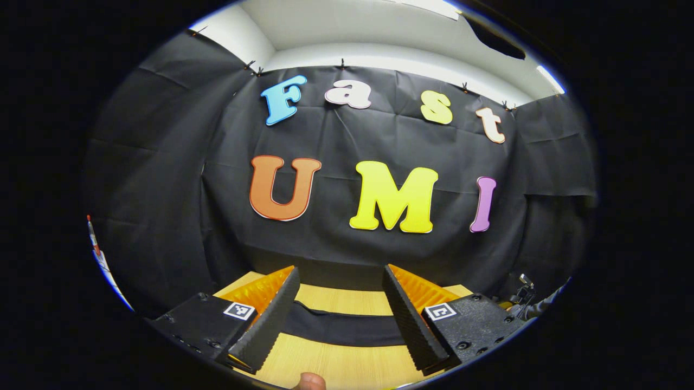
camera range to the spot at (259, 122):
66.6 cm
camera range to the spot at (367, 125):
64.6 cm
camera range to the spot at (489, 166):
59.5 cm
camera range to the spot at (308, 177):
63.2 cm
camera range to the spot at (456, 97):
63.6 cm
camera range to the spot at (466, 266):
60.7 cm
